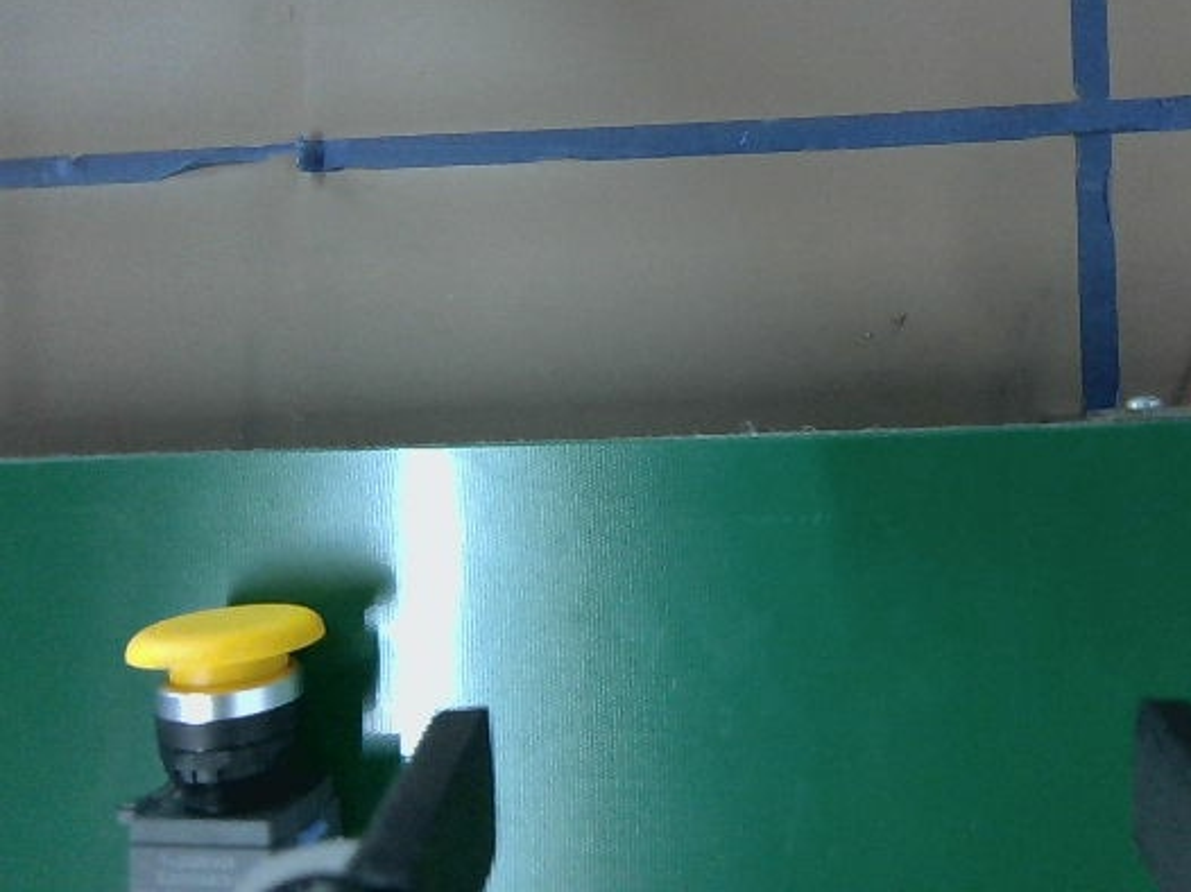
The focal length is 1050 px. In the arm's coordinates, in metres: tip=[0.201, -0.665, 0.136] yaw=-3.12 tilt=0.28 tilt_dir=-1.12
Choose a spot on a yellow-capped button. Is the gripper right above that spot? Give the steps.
Yellow-capped button: at (238, 644)
Going straight down, the gripper lands at: (825, 658)
Error right in the picture ≈ -0.129 m
Error up in the picture ≈ 0.006 m
Picture right, in the arm's axes = (cos(yaw), sin(yaw)) = (cos(-3.12), sin(-3.12)) = (-1.000, -0.022)
Picture up, in the arm's axes = (-sin(yaw), cos(yaw)) = (0.022, -1.000)
Move = error right × picture right + error up × picture up = -0.129 × (-1.000, -0.022) + 0.006 × (0.022, -1.000) = (0.129, -0.003) m
New position = tip + move = (0.201, -0.665) + (0.129, -0.003) = (0.330, -0.668) m
Distance to move = √(0.129² + (-0.003)²) = 0.129 m
Lined up (within 0.02 m)? 0.129 ≥ 0.02, so no
